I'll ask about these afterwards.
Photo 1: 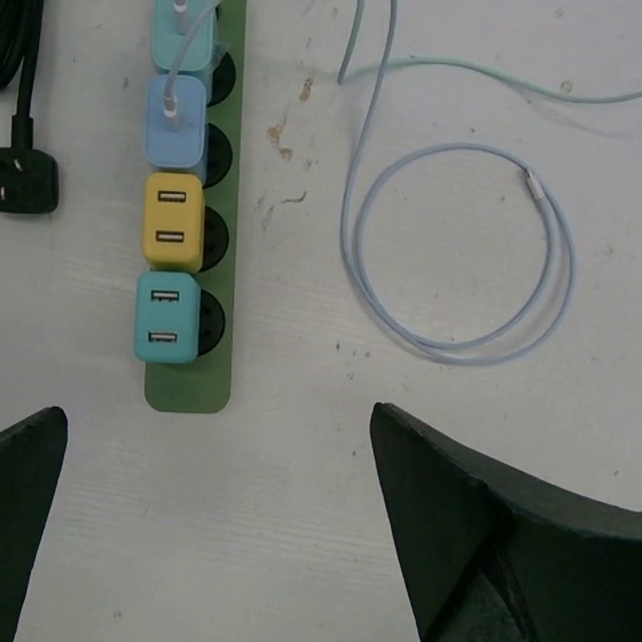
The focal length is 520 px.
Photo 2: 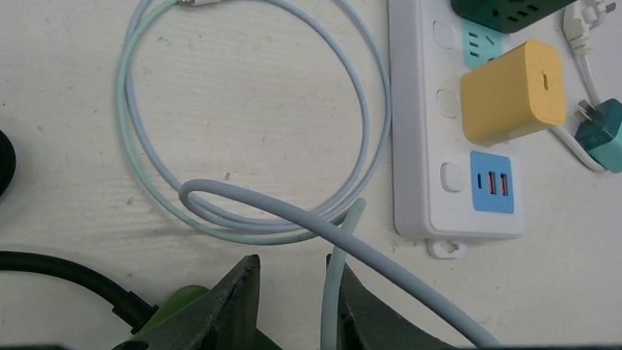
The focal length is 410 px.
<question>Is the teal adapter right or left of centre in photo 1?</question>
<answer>left</answer>
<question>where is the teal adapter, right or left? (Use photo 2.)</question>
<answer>right</answer>
